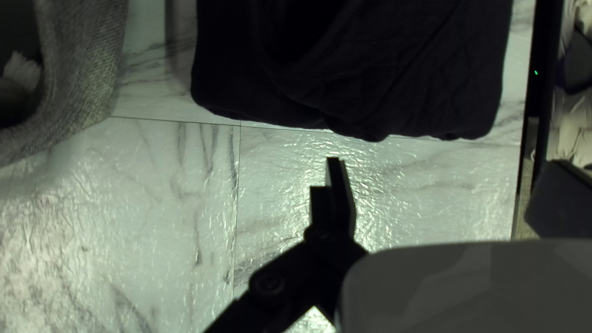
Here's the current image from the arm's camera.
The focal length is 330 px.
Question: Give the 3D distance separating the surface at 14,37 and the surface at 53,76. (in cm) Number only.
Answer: 11.9

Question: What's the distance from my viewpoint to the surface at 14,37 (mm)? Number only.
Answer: 209

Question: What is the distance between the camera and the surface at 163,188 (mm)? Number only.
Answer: 257

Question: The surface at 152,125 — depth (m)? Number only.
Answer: 0.250

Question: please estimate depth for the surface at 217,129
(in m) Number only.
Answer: 0.266

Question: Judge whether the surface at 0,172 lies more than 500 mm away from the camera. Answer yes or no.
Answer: No.

